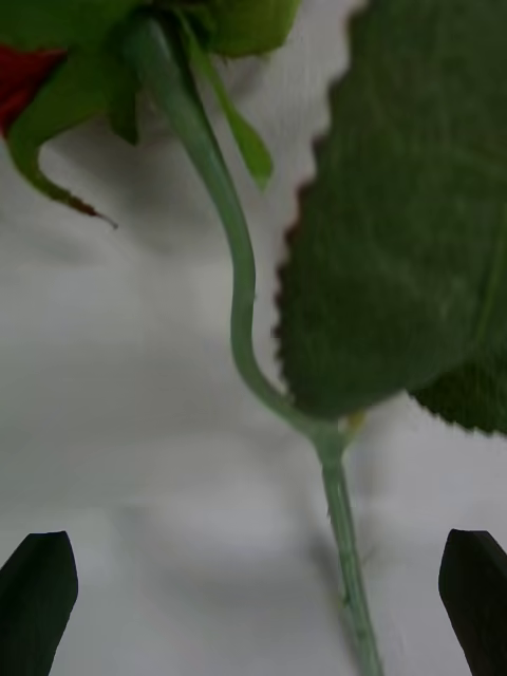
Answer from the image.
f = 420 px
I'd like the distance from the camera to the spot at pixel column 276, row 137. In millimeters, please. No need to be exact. 98 mm
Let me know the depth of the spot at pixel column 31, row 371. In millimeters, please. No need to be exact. 113 mm
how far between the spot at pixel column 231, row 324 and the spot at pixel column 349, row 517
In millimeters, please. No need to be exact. 67 mm
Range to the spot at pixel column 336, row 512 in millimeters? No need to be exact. 121 mm
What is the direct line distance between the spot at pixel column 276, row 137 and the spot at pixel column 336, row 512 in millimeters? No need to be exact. 103 mm
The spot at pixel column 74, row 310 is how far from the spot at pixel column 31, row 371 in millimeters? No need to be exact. 22 mm
